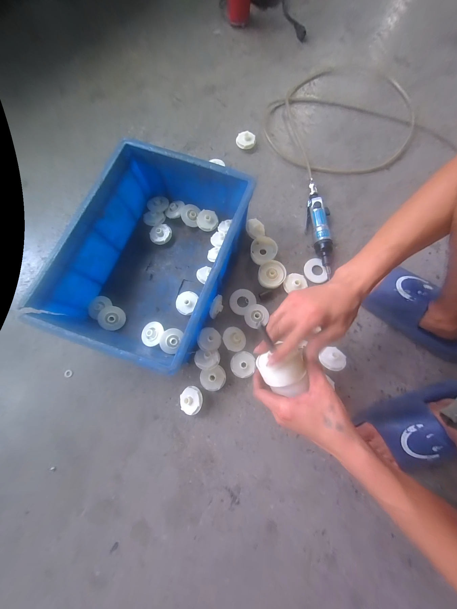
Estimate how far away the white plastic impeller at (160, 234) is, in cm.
51.7
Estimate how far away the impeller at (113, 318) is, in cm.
47.1
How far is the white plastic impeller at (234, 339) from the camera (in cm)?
46.1
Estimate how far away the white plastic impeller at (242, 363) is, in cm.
45.3
